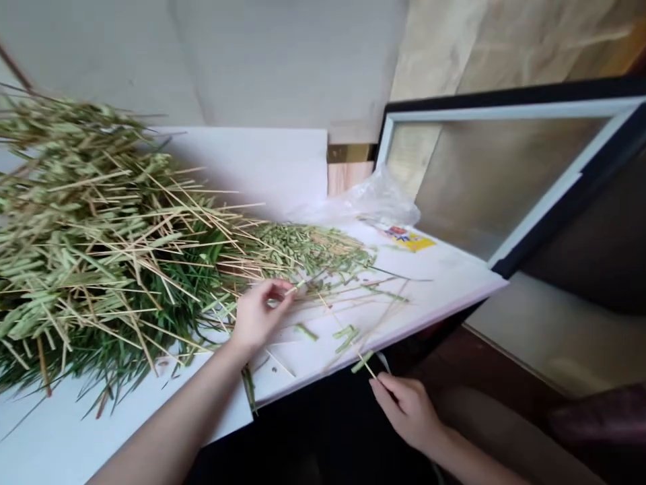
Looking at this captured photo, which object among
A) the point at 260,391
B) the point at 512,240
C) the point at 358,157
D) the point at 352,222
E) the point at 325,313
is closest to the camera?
the point at 260,391

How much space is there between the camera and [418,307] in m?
0.405

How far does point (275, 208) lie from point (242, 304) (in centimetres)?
51.2

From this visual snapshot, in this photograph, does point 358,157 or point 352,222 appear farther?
point 358,157

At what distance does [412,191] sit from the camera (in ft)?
2.206

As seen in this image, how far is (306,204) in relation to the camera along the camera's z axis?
741mm

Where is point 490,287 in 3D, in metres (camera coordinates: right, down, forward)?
(0.361, 0.128, 0.462)

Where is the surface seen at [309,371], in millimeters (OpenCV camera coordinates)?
(-20, 242, 298)

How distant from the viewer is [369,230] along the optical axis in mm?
704

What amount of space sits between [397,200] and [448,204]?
0.217 meters

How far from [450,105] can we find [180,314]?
0.907m

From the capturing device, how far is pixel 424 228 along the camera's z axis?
725mm

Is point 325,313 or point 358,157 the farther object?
point 358,157

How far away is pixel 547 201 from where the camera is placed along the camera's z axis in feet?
1.270

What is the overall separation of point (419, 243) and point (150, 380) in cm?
66.6

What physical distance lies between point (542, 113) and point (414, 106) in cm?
38.1

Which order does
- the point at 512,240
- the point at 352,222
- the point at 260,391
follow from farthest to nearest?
the point at 352,222
the point at 512,240
the point at 260,391

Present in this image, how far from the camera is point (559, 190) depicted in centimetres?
36.8

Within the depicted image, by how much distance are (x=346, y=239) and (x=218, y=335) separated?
0.439m

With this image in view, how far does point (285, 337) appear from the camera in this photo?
344 mm

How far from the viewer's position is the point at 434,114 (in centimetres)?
60.8

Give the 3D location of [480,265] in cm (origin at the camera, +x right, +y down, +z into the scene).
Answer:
(38.4, 7.6, 52.3)
